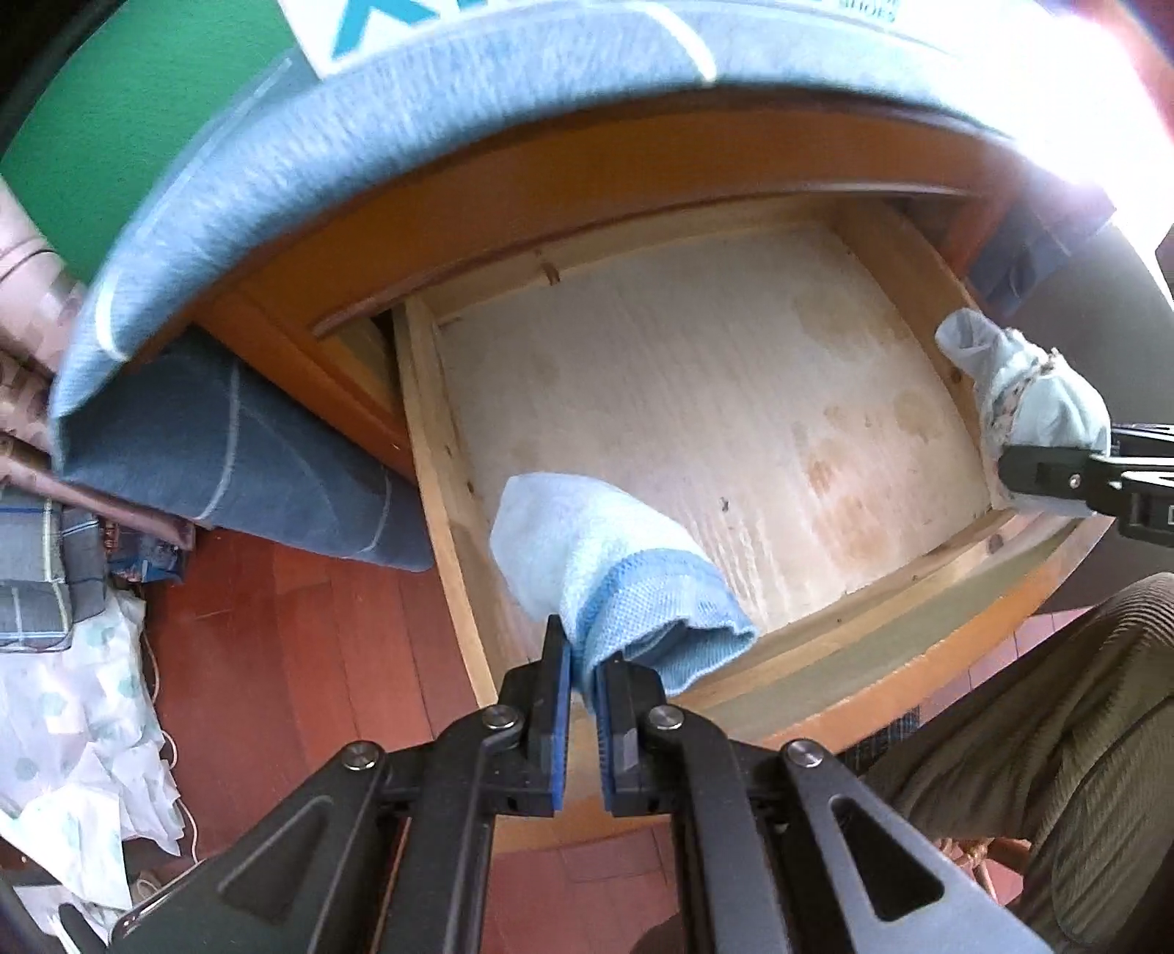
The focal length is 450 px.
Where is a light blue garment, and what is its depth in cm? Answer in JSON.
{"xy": [577, 548], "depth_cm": 11.8}
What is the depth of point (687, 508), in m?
0.247
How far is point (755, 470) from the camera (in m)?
0.248
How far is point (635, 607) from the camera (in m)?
0.102
